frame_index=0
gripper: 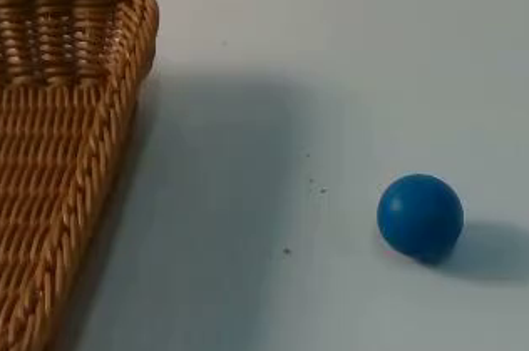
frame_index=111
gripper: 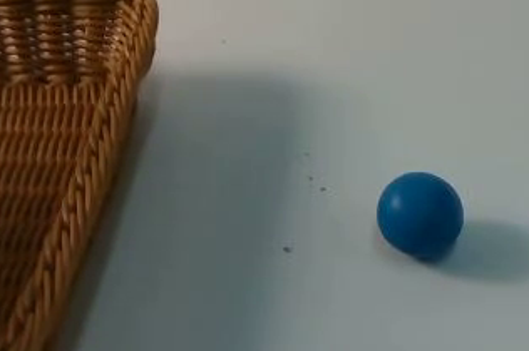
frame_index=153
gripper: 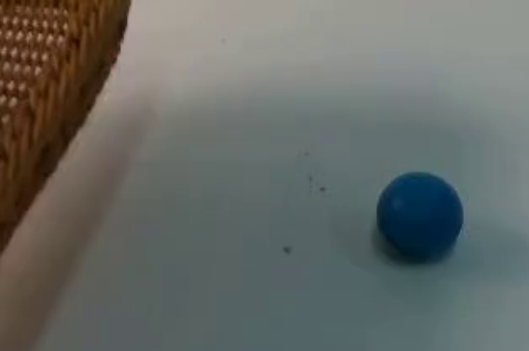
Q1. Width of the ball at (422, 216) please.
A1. The ball at (422, 216) is roughly 1.7 inches across.

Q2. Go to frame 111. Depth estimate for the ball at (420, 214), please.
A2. The image puts the ball at (420, 214) at a depth of 19.0 inches.

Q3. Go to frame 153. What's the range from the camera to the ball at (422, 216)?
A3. The range from the camera to the ball at (422, 216) is 19.0 inches.

